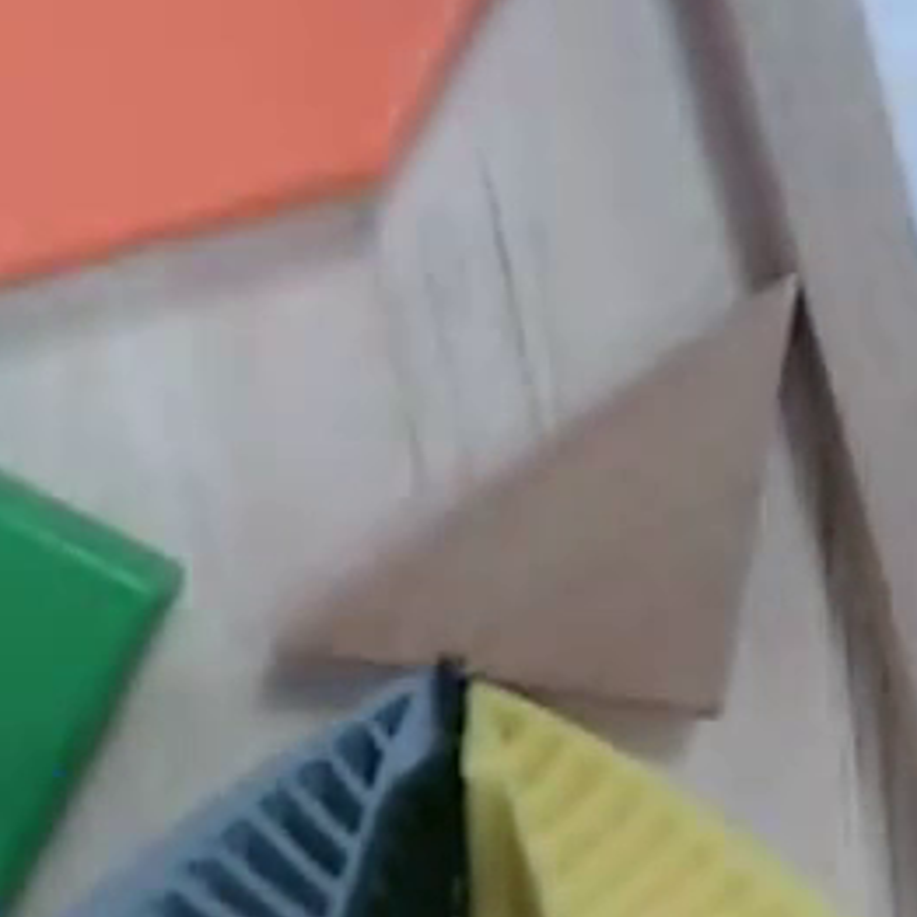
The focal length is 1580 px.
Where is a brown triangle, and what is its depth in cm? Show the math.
Pixel: (582, 579)
Edges: (533, 452), (710, 708)
Apparent size = sqrt((710 - 533)^2 + (708 - 452)^2) = 311 px
Real size ≈ 2.6 cm
Depth = focal length * real size / apparent size = 1580 * 2.6 / 311 = 13.2 cm
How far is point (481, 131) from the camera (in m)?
0.128
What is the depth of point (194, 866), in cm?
10.1
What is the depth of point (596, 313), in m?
0.130
